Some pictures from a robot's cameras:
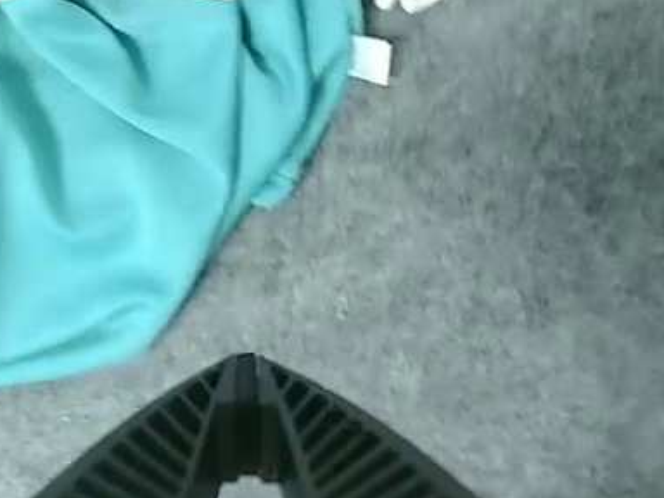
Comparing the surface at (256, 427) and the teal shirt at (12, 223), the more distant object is the teal shirt at (12, 223).
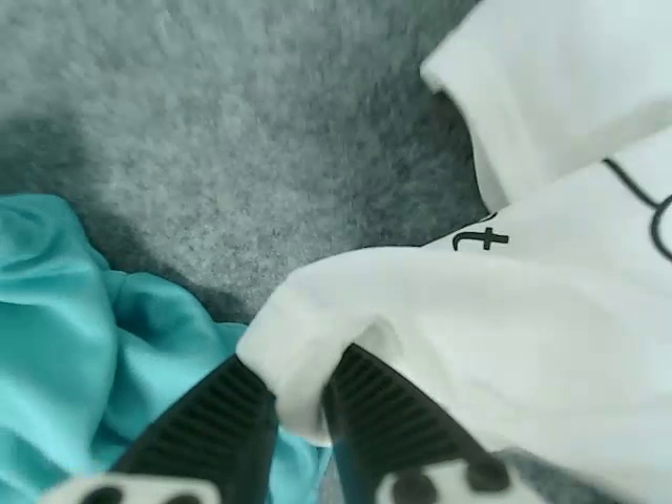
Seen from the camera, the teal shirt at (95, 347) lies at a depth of 0.158 m.
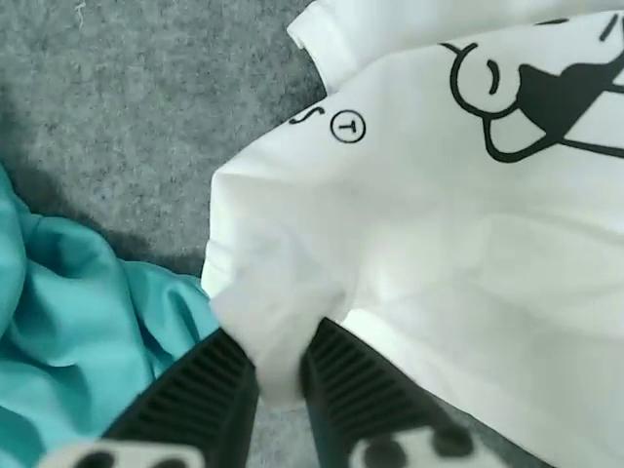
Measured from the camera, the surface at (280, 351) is 0.112 m away.
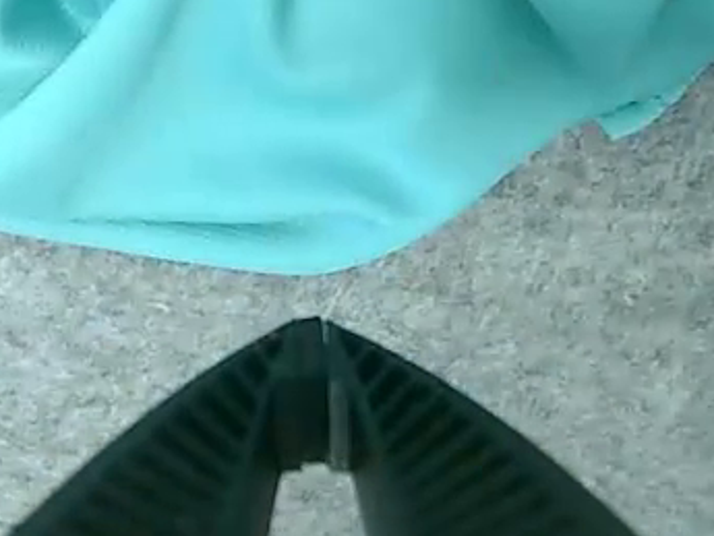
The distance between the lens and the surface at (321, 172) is 0.182 m.
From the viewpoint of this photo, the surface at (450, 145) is 0.173 m away.
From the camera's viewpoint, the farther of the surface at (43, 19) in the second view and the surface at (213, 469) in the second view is the surface at (43, 19) in the second view.
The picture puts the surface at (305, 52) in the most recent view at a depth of 0.166 m.
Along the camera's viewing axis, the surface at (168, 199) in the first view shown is 0.240 m out.
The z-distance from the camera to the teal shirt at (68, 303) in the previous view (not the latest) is 0.178 m.
